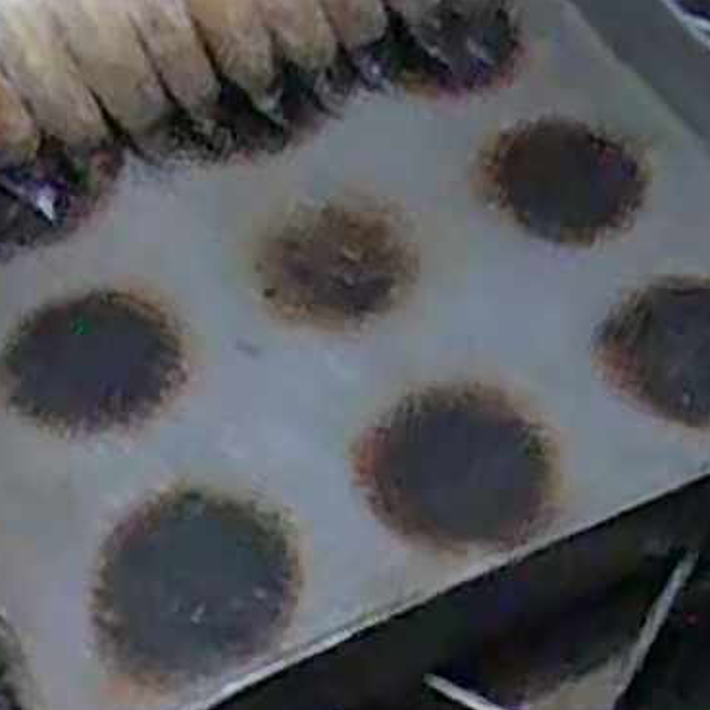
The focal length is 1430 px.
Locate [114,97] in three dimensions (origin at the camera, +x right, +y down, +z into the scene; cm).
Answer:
(-11.6, -12.4, 69.1)

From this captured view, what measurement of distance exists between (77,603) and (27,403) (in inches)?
4.12

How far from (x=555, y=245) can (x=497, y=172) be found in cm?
4.6

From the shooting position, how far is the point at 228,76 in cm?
71.1

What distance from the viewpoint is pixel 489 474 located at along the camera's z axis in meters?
0.60

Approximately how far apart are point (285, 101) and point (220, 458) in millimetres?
199

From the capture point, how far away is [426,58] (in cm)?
73.2

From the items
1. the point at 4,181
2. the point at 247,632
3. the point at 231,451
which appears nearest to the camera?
the point at 247,632

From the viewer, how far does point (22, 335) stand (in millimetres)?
653

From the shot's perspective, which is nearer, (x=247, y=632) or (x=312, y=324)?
(x=247, y=632)

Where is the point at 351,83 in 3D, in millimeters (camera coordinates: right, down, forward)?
(-2, -139, 729)

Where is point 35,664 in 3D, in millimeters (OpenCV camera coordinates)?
(-121, 117, 559)

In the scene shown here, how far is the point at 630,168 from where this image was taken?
67.7 cm

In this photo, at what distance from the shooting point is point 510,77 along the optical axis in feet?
2.40

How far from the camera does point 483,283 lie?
673mm

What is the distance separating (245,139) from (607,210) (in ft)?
0.60

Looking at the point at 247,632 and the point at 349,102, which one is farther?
the point at 349,102

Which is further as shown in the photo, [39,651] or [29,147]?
[29,147]

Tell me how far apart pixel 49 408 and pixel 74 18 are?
184 mm

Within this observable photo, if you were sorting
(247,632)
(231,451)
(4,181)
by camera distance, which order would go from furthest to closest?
(4,181)
(231,451)
(247,632)

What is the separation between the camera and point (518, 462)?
0.60 metres

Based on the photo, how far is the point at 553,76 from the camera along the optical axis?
0.72 meters

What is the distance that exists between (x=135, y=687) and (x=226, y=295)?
0.19m
